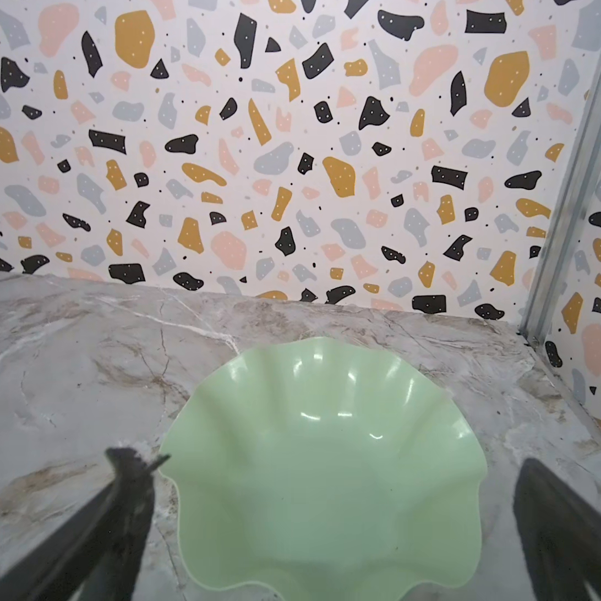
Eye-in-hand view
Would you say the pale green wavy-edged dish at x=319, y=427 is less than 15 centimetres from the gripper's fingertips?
no

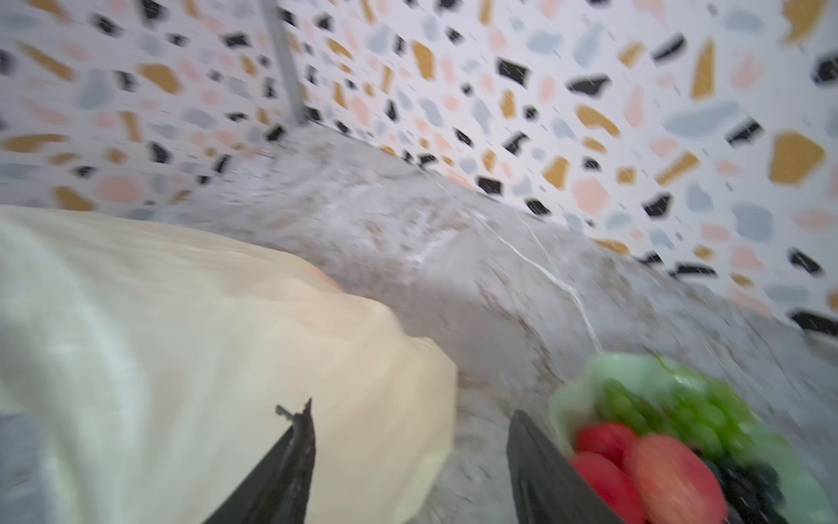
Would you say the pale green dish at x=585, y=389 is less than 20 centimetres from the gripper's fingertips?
no

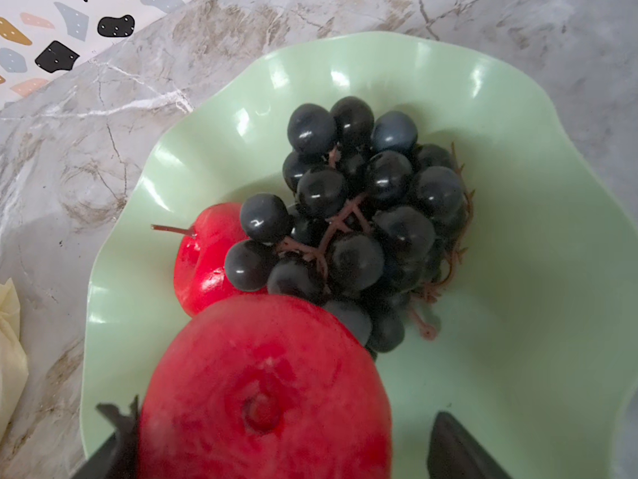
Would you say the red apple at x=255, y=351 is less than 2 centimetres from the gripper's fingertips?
no

